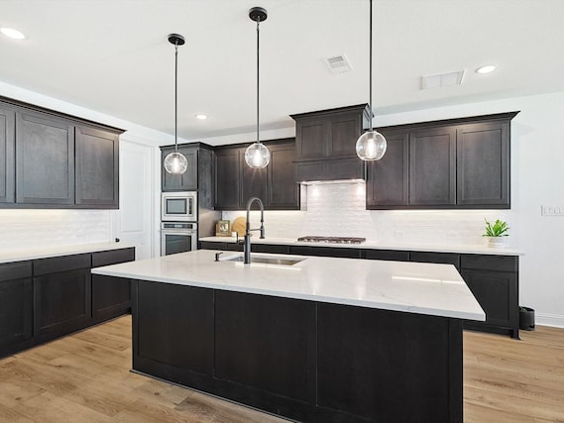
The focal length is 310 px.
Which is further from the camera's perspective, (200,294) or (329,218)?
(329,218)

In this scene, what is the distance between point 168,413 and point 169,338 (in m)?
0.49

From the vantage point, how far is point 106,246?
3942mm

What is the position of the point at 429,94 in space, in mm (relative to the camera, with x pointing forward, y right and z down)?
(3640, 1719, -1360)

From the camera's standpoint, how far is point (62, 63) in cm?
287

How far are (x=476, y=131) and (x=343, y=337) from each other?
124 inches

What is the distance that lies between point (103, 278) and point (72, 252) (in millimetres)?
540

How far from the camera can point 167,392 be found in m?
2.29

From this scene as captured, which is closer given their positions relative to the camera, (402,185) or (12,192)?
(12,192)

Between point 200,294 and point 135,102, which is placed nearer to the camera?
point 200,294

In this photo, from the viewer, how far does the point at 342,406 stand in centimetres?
181

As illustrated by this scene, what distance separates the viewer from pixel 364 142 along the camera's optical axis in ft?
6.95

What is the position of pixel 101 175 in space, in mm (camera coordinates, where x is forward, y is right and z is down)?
(4019, -2295, -454)

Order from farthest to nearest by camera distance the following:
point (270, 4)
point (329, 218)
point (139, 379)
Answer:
point (329, 218) → point (139, 379) → point (270, 4)

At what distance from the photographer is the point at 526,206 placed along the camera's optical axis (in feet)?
12.3

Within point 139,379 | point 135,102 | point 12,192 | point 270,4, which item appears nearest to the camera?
point 270,4

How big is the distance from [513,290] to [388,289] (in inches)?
98.3

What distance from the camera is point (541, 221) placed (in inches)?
146

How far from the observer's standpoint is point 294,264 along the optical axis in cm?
247

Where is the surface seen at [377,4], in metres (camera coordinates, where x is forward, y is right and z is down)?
(2.03, 0.62, -1.34)

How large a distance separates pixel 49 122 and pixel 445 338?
13.6ft

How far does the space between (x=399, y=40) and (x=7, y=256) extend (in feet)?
13.1

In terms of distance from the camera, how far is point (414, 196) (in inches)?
156
